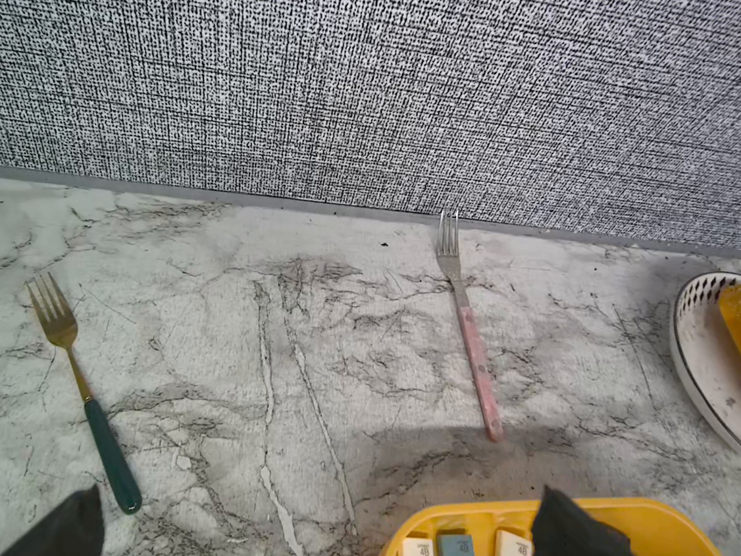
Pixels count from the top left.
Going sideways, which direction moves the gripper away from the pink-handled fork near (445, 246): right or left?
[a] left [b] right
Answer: [a] left
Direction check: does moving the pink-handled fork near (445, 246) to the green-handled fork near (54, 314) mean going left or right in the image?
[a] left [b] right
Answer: [a] left
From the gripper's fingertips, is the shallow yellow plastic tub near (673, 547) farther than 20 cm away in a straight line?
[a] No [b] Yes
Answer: [b] Yes
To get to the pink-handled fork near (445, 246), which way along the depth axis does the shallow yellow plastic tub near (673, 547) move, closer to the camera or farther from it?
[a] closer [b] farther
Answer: [b] farther
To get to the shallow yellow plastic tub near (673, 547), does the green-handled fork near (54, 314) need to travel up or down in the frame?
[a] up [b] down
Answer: [b] down
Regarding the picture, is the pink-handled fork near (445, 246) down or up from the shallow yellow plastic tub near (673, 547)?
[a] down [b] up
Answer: [b] up
